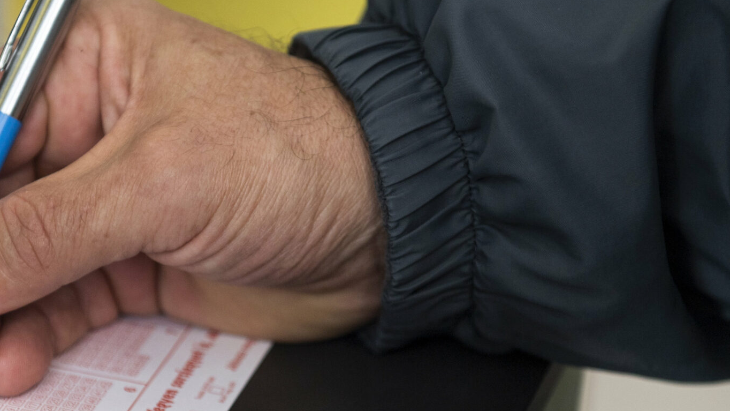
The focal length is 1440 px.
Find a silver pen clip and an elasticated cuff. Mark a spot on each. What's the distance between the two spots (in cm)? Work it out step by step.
Silver pen clip: pixel (27, 12), depth: about 36.0 cm
Elasticated cuff: pixel (406, 176), depth: about 33.8 cm
Gap in the image plane: about 10.3 cm
Depth gap = 36.0 - 33.8 = 2.2 cm
Total distance = sqrt(gap in the image plane^2 + depth gap^2) = sqrt(10.3^2 + 2.2^2) = 10.5 cm
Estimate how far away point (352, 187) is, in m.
0.353
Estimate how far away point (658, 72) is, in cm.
34.0
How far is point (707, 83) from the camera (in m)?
0.338
